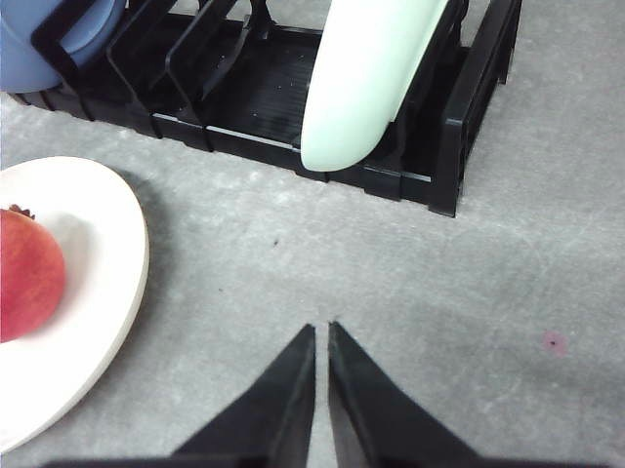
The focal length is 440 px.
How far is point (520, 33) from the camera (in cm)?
30.5
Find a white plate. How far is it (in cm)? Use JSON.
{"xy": [76, 197], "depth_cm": 31.3}
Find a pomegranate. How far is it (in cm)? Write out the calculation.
Location: (31, 255)
Opposite edges: (32, 215), (32, 330)
Apparent size = 330 − 215 = 115 px
Physical size ≈ 6.8 cm
Depth = focal length × physical size ÷ apparent size = 440 × 6.8 ÷ 115 = 26.0 cm
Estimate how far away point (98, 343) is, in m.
0.255
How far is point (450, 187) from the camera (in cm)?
23.4
